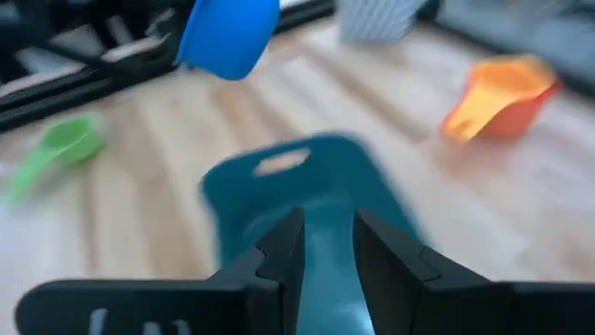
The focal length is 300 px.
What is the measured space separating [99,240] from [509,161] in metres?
0.453

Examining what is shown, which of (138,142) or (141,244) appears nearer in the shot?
(141,244)

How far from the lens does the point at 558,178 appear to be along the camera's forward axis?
308mm

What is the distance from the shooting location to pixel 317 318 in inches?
9.62

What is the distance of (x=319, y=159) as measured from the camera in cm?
28.5

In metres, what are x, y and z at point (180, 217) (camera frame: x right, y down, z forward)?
(-0.130, 0.052, 0.328)

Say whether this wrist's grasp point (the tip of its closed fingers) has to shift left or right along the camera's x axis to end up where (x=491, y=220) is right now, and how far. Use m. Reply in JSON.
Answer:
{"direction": "right", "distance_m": 0.173}

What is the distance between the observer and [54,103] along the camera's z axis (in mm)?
476

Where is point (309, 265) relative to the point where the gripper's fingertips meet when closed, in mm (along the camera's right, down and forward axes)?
(-2, 69, 165)

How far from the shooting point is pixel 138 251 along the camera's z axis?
30.5 centimetres

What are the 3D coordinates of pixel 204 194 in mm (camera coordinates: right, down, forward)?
(-78, 20, 247)

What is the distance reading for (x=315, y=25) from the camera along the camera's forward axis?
1.976 ft

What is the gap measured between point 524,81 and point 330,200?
0.876 feet

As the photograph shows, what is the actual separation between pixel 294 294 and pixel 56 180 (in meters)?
0.440

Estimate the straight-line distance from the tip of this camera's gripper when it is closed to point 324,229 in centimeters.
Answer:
19.3

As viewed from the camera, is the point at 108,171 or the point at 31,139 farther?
the point at 31,139

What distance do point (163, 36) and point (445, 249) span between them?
588mm

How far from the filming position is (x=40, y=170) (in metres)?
0.397

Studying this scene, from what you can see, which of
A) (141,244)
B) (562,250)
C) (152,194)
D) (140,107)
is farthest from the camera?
(140,107)

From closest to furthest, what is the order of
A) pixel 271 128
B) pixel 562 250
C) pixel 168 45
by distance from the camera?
pixel 562 250 < pixel 271 128 < pixel 168 45

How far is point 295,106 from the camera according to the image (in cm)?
43.6

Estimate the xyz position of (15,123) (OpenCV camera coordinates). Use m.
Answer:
(-0.444, -0.072, 0.465)

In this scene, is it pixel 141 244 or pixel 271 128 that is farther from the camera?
pixel 271 128

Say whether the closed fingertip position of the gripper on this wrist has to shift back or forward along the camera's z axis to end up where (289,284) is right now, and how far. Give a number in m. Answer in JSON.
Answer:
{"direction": "back", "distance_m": 0.042}

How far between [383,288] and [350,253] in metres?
0.209

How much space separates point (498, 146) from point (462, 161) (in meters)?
0.051

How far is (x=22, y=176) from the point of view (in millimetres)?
364
